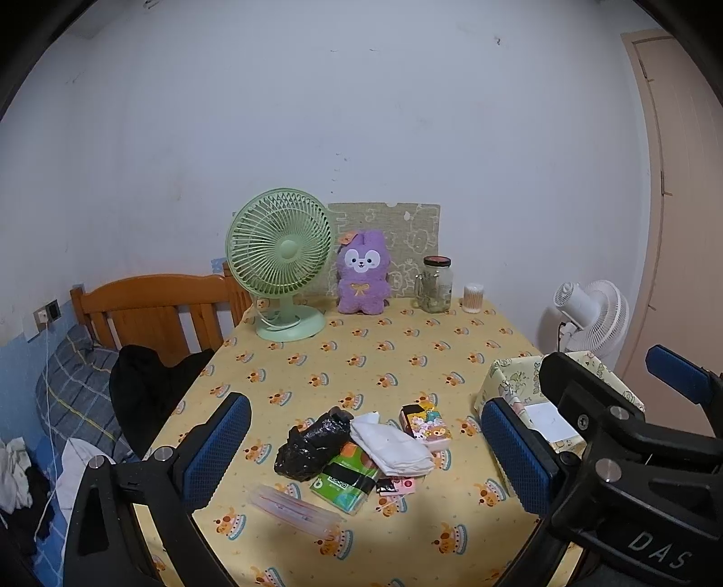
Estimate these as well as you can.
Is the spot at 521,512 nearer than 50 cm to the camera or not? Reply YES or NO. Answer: YES
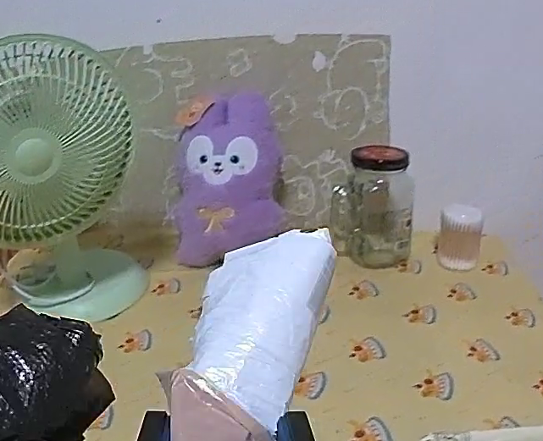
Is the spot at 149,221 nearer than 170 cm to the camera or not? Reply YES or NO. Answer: YES
